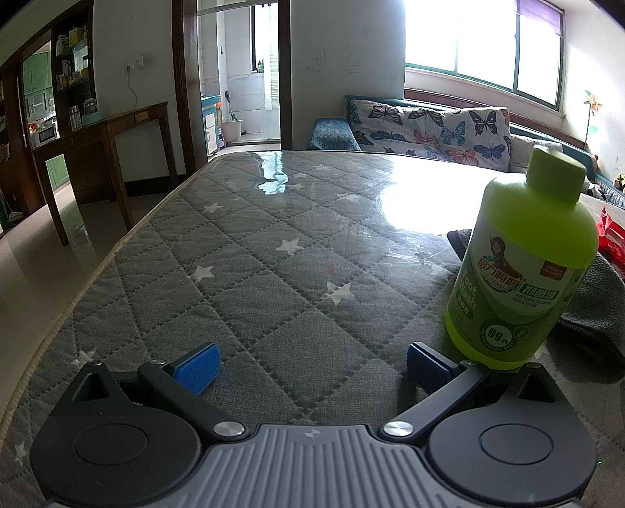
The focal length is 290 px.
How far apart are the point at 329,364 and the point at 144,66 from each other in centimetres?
256.6

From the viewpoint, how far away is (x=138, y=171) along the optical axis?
2099 mm

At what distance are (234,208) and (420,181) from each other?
0.267 m

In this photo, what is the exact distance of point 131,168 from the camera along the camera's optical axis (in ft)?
6.829

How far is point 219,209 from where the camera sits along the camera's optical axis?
1.004 ft

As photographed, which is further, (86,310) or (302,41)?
(302,41)

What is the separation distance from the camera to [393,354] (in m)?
0.156

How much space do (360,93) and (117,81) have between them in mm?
1988

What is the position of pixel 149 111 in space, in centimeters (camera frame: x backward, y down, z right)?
(-155.9, -114.6, -114.4)

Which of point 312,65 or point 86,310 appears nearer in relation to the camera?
point 86,310

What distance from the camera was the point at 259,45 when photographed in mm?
3150

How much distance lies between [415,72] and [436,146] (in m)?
1.154

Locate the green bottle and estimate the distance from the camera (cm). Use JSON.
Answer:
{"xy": [524, 266], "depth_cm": 9.8}

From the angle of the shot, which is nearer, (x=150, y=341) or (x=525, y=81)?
(x=150, y=341)

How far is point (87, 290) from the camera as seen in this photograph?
19.5 cm

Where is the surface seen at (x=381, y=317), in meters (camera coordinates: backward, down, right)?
(-0.180, 0.027, 0.044)

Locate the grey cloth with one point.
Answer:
[590, 305]

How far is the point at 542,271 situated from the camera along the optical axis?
0.306ft

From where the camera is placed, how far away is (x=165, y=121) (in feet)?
5.990
